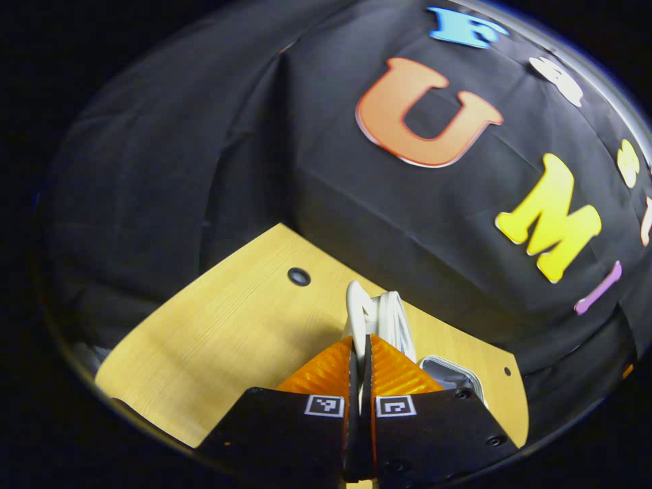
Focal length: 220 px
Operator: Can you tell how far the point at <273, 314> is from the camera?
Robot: I'd say 34cm.
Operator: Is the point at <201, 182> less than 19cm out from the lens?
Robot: nope
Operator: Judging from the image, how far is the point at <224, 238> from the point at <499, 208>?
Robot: About 74cm apart.
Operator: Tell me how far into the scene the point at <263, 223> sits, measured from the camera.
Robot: The point at <263, 223> sits about 57cm away.
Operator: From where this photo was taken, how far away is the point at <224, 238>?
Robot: Estimated at 60cm.
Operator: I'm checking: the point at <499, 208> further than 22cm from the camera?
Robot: yep
